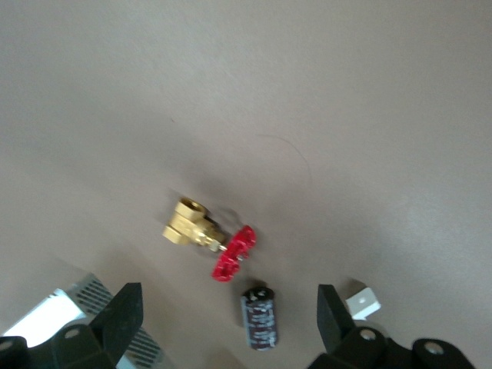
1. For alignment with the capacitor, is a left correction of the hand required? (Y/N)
N
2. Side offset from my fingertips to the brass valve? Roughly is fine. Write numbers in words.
thirty-nine millimetres to the left
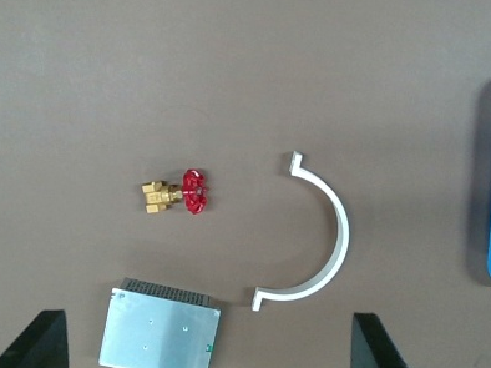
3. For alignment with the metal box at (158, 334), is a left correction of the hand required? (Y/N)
Y
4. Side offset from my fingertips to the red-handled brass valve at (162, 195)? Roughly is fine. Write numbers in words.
eighty-one millimetres to the left
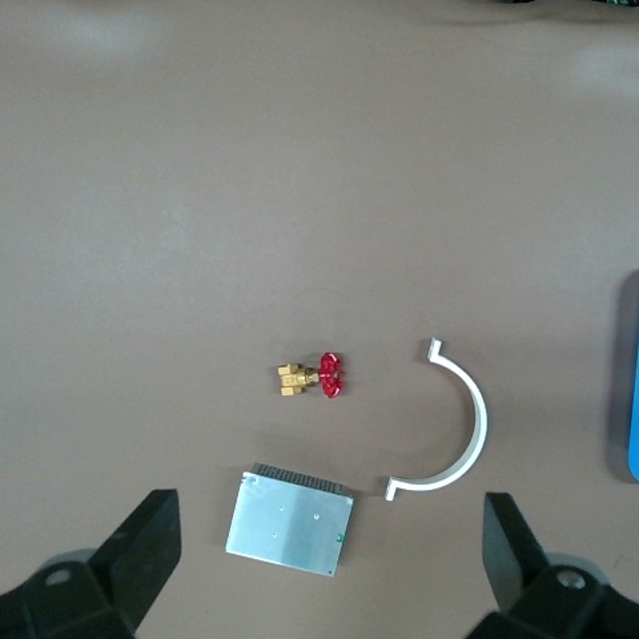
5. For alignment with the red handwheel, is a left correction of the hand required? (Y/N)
Y
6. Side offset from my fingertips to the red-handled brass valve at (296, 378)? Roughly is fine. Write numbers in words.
sixty-eight millimetres to the left
